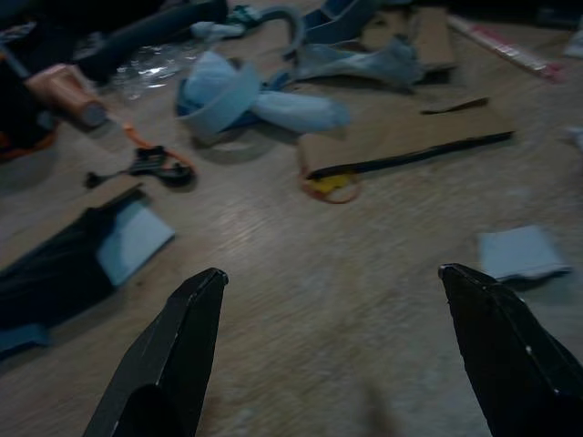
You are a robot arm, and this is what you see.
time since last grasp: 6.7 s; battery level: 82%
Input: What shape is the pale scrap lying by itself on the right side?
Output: It is roughly square.
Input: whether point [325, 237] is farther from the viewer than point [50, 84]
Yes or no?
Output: no
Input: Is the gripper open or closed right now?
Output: The gripper is open, with a wide gap between its two fingers.
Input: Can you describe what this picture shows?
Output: It shows a dim, cluttered brown surface strewn with cardboard pieces, pale scraps, bluish loops and strips, and other odds and ends, with two dark gripper fingers in the foreground.
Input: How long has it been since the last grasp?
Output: It has been 6.7 seconds since the last grasp.
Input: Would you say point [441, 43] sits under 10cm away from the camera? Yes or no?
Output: no
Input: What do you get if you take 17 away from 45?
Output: Taking 17 away from 45 leaves 28.
